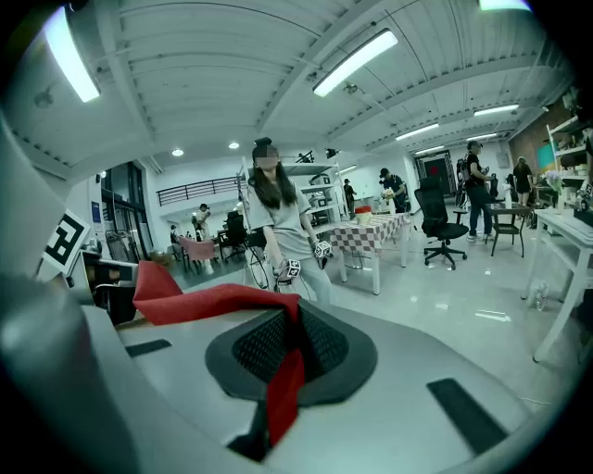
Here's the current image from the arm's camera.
The front-to-back separation from the surface at (371, 224) back to the surface at (365, 270) is 0.5 metres.
Seen from the camera, of the surface at (361, 140) and the surface at (231, 277) the further one is the surface at (361, 140).
The distance between the lens and the surface at (247, 278) is 2.2 metres.
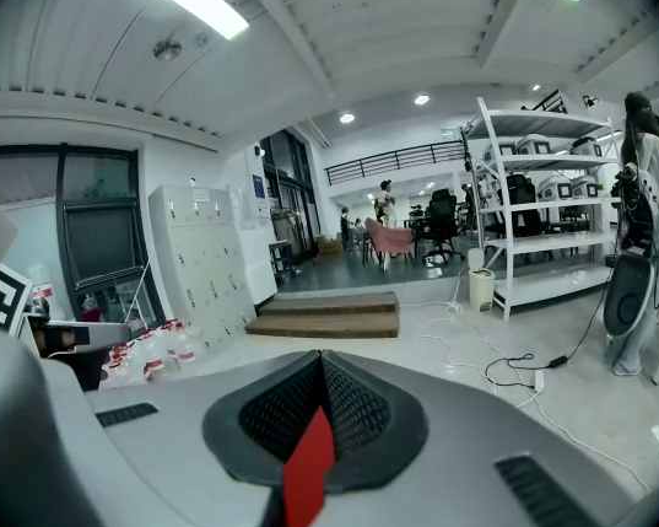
The front-to-back separation from the surface at (208, 134) back to the surface at (441, 204) is 0.6 metres.
Seen from the camera, of the surface at (254, 211) and the surface at (410, 288) the further one is the surface at (254, 211).
The distance between the lens and the surface at (298, 119) is 2.0 metres.
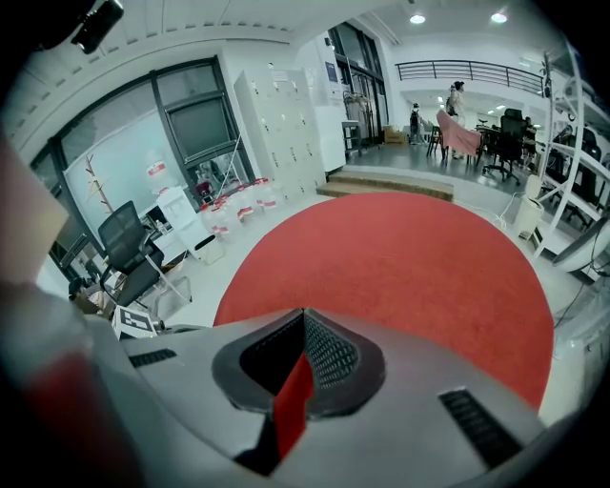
The front-to-back separation from the surface at (299, 248) back to the surface at (328, 123) is 1.5 metres.
Seen from the camera, of the surface at (341, 175) and the surface at (189, 263) the further one is the surface at (341, 175).
The distance between the lens and the surface at (290, 193) is 1.8 metres.
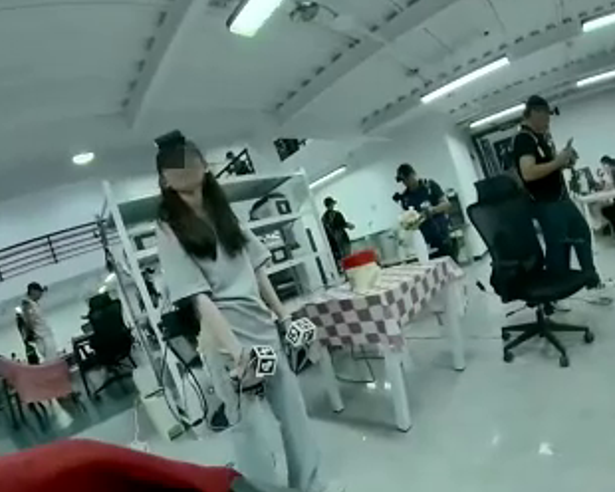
Seen from the camera, of the surface at (491, 356) and the surface at (217, 108) the further one is the surface at (217, 108).
The distance between the lens and the surface at (127, 435) is 1.7 metres.
